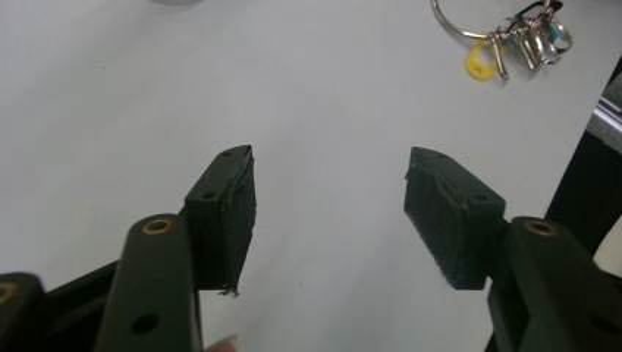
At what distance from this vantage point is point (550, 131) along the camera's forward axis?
23.1 centimetres

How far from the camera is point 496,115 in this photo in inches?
9.00

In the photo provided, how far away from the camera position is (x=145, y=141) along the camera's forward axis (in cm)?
18.2

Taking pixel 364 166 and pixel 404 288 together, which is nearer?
pixel 404 288

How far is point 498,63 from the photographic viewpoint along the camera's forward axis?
0.238 m

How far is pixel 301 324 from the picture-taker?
16.2cm

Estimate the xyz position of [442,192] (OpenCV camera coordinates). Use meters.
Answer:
(0.038, 0.005, 0.091)

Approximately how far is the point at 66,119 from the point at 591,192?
42.8cm

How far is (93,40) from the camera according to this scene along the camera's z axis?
0.198 meters

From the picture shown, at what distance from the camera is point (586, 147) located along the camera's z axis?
1.062ft

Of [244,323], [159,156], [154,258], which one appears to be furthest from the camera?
[159,156]

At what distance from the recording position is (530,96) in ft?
0.786

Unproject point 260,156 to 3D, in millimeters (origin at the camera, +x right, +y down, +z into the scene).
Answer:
(-29, -11, 190)

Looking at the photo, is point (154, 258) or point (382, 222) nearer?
point (154, 258)

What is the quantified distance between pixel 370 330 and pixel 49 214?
6.95 inches

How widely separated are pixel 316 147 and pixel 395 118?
0.197ft

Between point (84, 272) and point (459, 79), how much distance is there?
26.4 cm

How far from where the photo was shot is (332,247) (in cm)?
17.8

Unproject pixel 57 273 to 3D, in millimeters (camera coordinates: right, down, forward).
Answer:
(-122, 48, 153)

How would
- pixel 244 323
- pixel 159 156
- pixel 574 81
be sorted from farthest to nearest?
1. pixel 574 81
2. pixel 159 156
3. pixel 244 323

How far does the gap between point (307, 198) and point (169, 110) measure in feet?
0.323

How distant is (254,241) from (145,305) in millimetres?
120

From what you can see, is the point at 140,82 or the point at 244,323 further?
the point at 140,82
